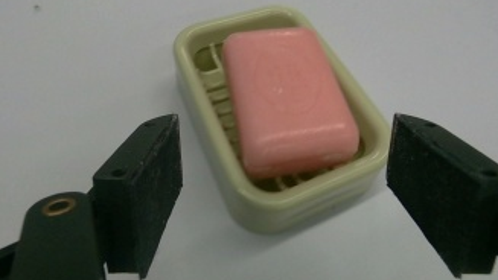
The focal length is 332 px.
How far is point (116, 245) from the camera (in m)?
0.071
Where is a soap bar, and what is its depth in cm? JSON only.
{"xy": [286, 98], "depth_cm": 15.4}
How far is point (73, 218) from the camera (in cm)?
6.4
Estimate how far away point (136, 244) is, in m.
0.071
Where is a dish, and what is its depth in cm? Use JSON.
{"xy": [270, 209], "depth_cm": 14.1}
